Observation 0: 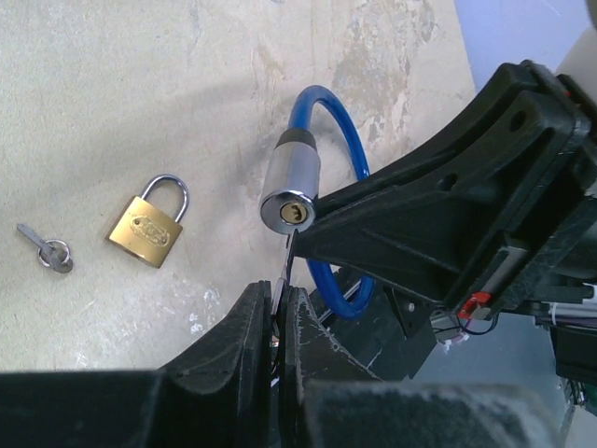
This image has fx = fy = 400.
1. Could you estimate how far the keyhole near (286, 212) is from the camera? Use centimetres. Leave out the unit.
16.7
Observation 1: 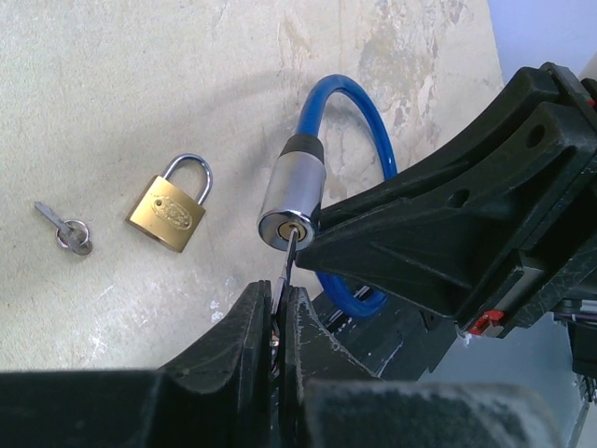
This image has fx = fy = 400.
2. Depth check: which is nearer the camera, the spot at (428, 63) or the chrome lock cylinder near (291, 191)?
chrome lock cylinder near (291, 191)
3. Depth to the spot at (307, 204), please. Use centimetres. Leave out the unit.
15.9
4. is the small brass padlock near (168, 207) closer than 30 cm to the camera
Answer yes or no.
Yes.
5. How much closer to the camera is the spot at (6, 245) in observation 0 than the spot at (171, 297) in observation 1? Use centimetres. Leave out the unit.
3.8
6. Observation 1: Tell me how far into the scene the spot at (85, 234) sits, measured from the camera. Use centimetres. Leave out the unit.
21.1
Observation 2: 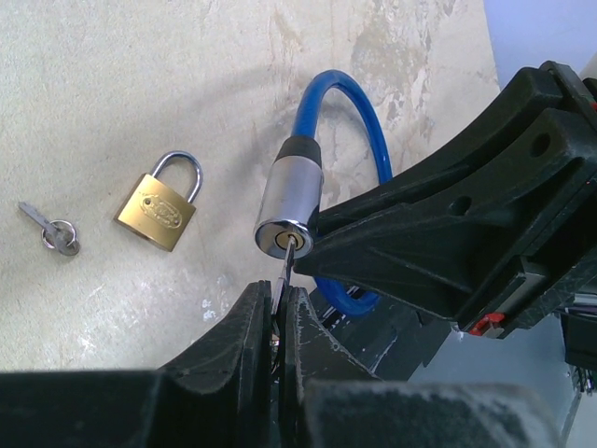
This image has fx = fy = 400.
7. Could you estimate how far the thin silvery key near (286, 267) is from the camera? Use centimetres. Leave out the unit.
14.9
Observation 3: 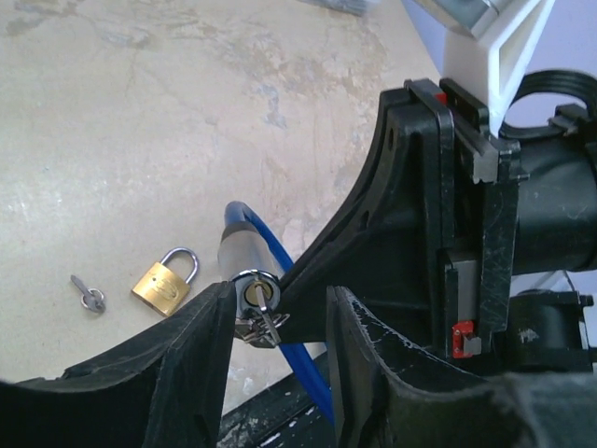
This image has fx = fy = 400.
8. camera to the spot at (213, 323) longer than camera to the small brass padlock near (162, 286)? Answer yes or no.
No.
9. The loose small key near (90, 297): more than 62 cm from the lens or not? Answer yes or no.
No.
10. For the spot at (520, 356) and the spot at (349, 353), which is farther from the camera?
spot at (520, 356)
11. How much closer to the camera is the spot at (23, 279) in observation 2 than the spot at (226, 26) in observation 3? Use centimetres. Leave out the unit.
26.9
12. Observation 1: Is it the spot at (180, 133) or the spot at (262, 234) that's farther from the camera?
spot at (180, 133)
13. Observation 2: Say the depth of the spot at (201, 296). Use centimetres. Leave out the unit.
25.8
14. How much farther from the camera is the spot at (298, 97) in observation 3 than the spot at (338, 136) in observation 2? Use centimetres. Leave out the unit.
13.7
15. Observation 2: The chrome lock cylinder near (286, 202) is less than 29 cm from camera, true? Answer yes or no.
Yes.
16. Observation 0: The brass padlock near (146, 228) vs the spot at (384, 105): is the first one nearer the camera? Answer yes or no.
Yes.
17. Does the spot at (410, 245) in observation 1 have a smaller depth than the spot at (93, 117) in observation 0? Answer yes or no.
Yes.
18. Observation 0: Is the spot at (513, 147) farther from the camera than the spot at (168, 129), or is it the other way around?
spot at (168, 129)
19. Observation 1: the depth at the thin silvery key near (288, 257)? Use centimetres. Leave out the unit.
15.2
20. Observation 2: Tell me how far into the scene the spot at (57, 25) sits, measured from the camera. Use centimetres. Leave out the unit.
20.4
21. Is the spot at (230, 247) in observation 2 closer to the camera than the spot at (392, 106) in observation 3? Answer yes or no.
No.
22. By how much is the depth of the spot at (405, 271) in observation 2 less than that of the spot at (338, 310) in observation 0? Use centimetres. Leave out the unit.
8.0
